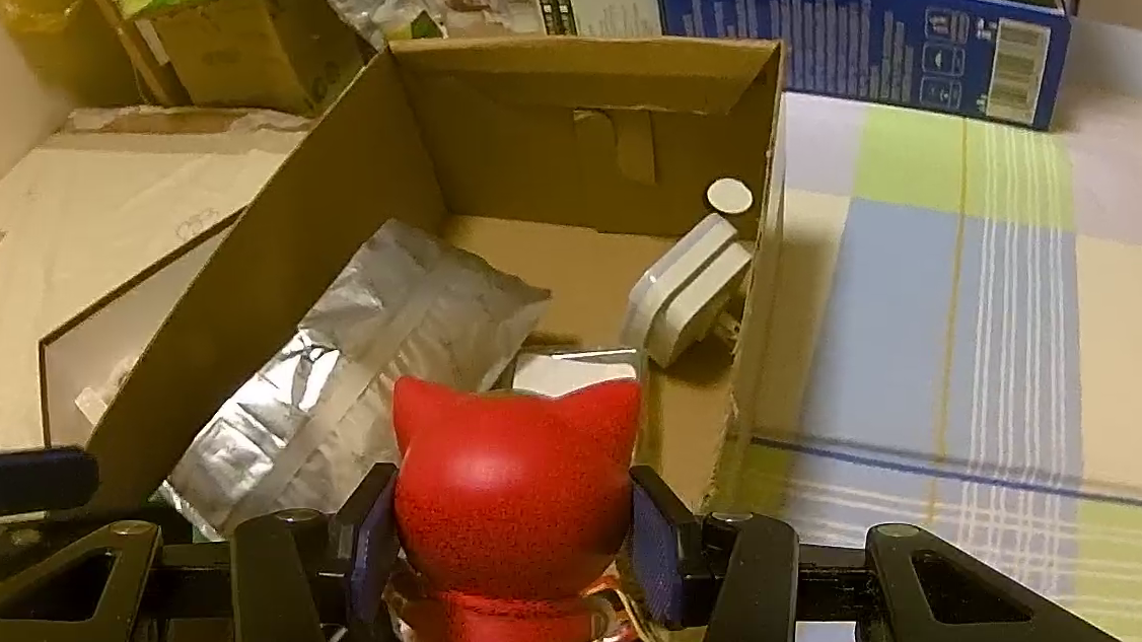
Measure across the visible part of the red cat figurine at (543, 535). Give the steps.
Physical size ≈ 3.7 cm
Edges: (399, 534), (624, 536)
Size in the image = √((624 − 399)² + (536 − 534)²) = 225 px
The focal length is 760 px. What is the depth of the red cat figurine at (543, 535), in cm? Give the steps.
Distance = focal length × physical size / size in the image = 760 × 3.7 / 225 = 12.5 cm
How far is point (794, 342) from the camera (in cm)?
36.2
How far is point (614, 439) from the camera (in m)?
0.130
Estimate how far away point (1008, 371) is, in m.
0.316
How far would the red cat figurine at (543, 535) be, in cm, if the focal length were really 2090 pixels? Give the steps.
Distance = focal length × physical size / size in the image = 2090 × 3.7 / 225 = 34.4 cm
